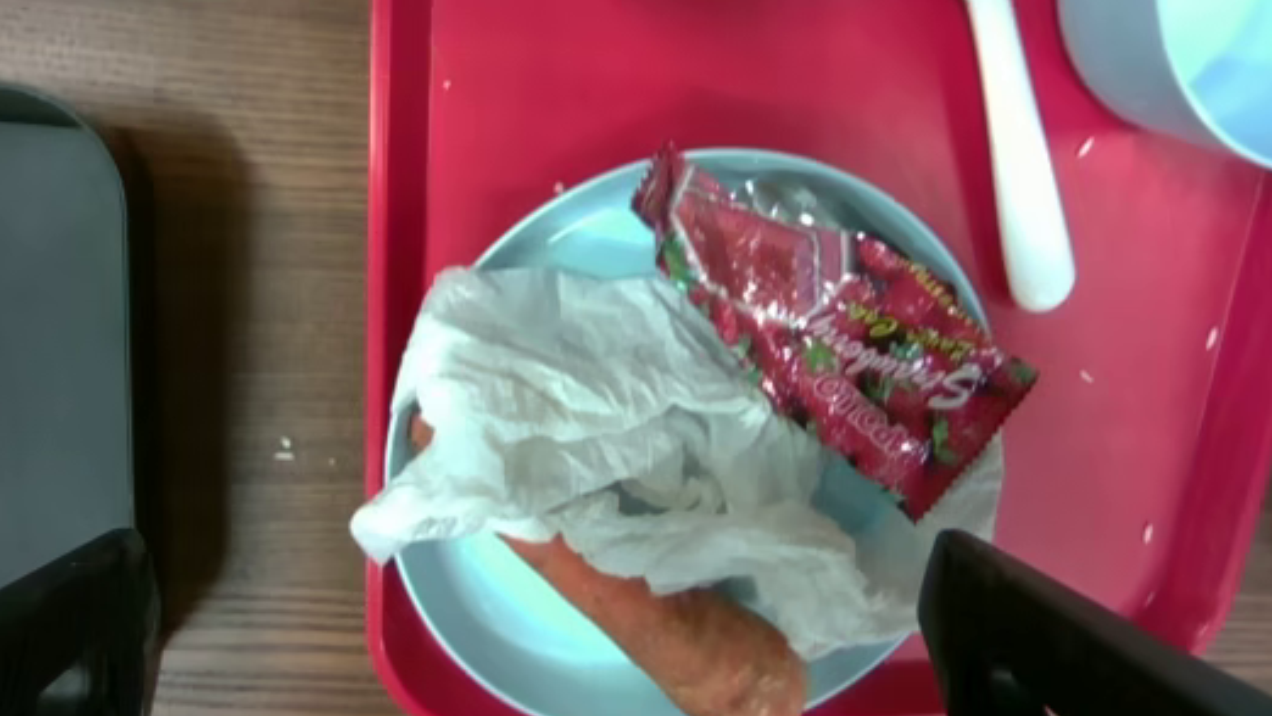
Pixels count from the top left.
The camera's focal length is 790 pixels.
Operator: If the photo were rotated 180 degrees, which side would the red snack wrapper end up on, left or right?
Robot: left
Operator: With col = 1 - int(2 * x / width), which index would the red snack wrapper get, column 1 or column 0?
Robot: column 0
